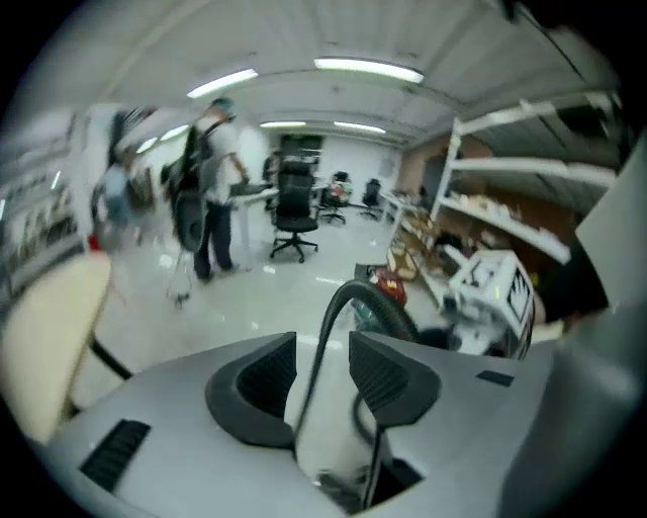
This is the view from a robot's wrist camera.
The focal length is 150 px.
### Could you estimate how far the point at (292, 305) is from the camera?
4.2 feet

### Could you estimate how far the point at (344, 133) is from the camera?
14.8 feet

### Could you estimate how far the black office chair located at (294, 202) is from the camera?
6.5 feet

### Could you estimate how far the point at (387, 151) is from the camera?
15.9 feet

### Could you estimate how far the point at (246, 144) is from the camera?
11.6 feet

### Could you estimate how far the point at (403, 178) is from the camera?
14.3 feet

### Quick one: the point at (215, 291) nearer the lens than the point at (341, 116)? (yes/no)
yes

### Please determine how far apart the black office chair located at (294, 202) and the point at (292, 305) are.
4.5 feet

